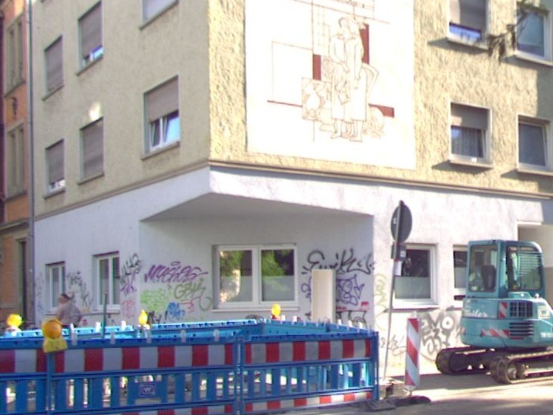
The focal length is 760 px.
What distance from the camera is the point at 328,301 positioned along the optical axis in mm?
15645

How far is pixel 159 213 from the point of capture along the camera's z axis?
1629 cm

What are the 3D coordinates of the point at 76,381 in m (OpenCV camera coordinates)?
(-2.15, 1.87, 8.85)

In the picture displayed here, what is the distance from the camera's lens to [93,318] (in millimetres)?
19607

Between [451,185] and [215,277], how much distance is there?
5483 mm

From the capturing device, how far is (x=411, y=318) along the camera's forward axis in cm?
1588

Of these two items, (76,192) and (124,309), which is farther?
(76,192)

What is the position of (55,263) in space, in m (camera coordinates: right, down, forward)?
(-5.85, 1.54, 22.33)

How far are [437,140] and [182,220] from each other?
18.6ft

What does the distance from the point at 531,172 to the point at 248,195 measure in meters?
7.55

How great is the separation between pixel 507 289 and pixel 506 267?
0.38 metres

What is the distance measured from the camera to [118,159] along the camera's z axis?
1844 cm

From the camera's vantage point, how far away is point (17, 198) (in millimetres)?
25861

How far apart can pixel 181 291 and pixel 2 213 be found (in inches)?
488

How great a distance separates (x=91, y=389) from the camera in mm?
8914

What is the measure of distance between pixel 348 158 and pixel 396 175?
45.9 inches

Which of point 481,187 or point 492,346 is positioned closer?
point 492,346

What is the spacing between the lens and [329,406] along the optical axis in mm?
12190

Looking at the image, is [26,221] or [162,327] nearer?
[162,327]

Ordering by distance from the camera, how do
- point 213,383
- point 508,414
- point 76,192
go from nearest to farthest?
point 213,383 < point 508,414 < point 76,192

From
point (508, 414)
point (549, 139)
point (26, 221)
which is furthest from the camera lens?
point (26, 221)

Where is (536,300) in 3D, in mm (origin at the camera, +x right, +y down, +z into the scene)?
(4886, 1673, 13682)

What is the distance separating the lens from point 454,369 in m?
13.9
